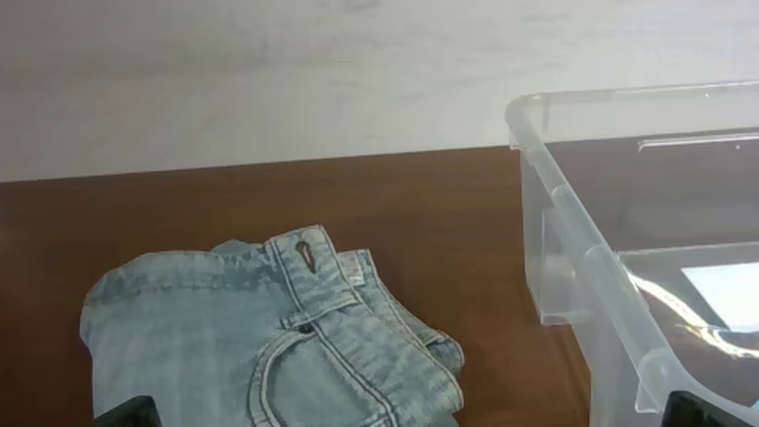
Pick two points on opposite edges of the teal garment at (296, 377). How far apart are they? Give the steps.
Real size ≈ 20.1 cm
Edge pixels: (94, 411), (460, 350)
Size in pixels = √((460 − 94)² + (411 − 350)²) = 371 px
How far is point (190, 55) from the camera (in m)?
0.556
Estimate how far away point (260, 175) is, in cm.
59.3
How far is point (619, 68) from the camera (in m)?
0.577
